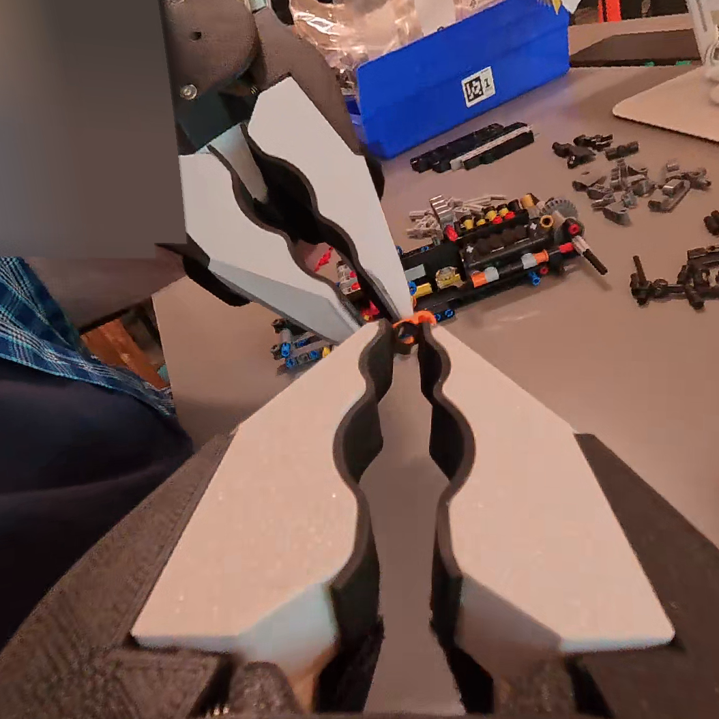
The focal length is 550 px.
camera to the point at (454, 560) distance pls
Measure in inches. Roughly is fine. In this image, the depth of the point at (454, 560) is roughly 3 inches.
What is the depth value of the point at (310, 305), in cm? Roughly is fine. The z-distance from the camera to the point at (310, 305) is 18 centimetres.
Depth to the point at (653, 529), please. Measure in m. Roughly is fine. From the lens, the point at (653, 529) is about 0.07 metres away.
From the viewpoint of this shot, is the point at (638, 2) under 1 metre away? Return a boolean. False
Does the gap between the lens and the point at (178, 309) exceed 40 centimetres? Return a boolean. True
